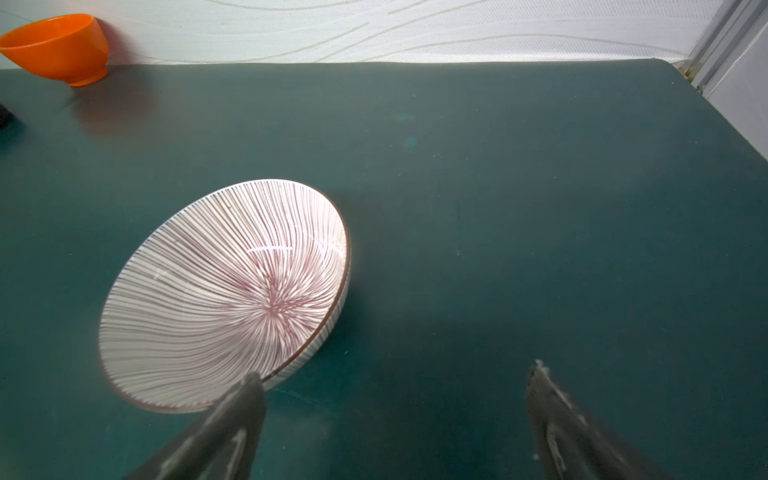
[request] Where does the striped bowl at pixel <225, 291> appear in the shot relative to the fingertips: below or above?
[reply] Above.
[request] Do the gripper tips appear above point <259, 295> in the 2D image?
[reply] No.
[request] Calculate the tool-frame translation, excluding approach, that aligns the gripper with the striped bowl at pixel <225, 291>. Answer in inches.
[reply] Left: 4 in; down: 1 in.
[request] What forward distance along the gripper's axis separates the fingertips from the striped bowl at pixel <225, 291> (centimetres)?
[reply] 8 cm.
